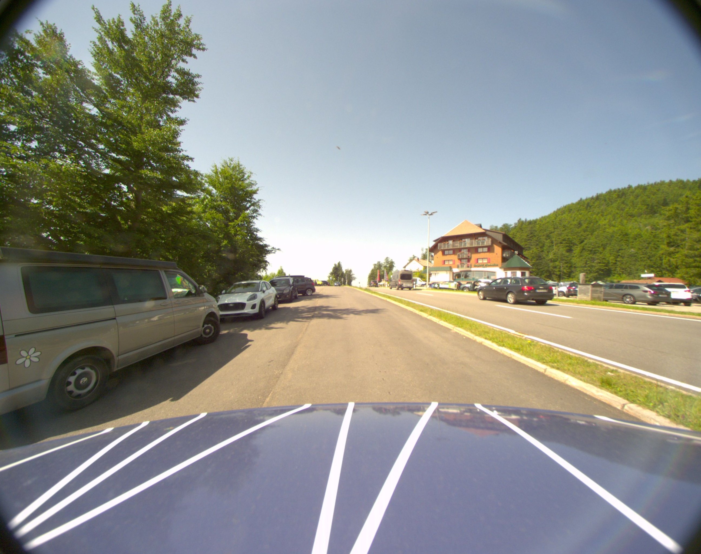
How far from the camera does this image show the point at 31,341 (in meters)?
2.70

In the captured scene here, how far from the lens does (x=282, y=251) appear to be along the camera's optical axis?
19.1m

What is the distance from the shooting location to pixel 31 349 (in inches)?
106

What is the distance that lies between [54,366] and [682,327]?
45.6 feet

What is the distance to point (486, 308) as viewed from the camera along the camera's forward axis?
11762mm

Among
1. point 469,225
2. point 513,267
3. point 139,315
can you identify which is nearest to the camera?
point 139,315

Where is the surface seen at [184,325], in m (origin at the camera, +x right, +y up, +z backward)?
(-3.51, -0.96, -5.18)

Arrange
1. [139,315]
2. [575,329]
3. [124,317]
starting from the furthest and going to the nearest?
1. [575,329]
2. [139,315]
3. [124,317]

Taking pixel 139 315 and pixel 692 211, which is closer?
pixel 139 315

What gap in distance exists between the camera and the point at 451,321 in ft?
24.9

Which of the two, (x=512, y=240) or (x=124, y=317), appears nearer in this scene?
(x=124, y=317)

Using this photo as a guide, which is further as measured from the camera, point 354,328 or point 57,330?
point 354,328

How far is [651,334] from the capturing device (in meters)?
6.37

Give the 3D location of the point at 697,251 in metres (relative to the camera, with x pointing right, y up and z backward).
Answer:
(52.09, 4.20, -37.13)

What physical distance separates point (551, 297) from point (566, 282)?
2759cm

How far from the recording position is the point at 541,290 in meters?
11.1

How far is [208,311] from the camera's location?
613 cm

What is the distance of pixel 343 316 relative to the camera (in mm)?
10067

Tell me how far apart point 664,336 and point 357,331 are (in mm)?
7715

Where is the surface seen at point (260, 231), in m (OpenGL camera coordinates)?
(-6.56, 3.43, -17.61)

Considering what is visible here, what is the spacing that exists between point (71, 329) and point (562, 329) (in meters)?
10.3

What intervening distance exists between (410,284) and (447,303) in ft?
53.8

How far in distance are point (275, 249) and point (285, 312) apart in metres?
8.52
